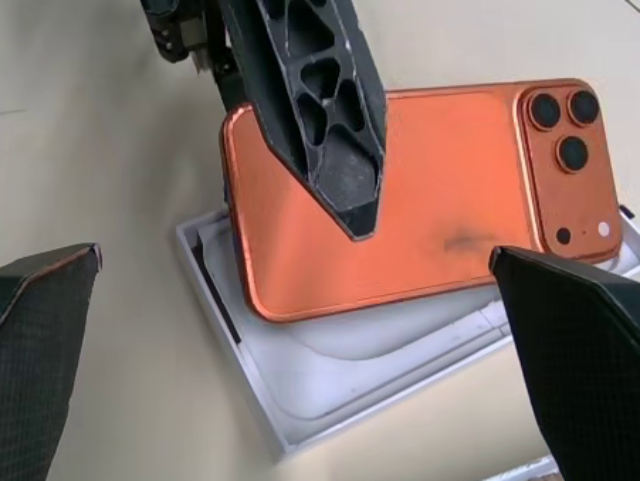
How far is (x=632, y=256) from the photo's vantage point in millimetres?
267

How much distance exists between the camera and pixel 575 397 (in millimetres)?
80

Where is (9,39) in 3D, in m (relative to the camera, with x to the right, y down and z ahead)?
(-0.170, -0.111, 0.288)

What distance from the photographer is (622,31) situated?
1.179 feet

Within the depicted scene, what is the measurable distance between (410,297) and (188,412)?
0.091m

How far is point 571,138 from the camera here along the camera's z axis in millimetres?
233

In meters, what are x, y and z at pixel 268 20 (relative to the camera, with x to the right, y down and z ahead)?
(-0.011, -0.046, 0.116)

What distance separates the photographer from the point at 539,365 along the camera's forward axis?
0.090m

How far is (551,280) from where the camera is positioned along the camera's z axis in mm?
87

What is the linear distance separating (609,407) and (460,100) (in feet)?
0.544

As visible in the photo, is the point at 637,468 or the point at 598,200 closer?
the point at 637,468

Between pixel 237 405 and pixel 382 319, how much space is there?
65 mm

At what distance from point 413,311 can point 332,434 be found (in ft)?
0.197

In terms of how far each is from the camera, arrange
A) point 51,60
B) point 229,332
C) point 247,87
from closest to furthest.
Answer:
point 247,87
point 229,332
point 51,60

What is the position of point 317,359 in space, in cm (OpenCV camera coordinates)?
(-0.1, 4.5, 21.2)

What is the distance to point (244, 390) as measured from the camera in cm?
20.3

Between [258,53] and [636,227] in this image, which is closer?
[258,53]

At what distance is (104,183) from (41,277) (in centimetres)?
18.4

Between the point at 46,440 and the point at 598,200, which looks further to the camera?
the point at 598,200

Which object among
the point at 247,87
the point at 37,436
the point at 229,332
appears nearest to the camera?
the point at 37,436

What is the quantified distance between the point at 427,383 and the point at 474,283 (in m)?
0.041

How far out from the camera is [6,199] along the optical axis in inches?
9.23

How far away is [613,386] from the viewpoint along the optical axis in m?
0.072
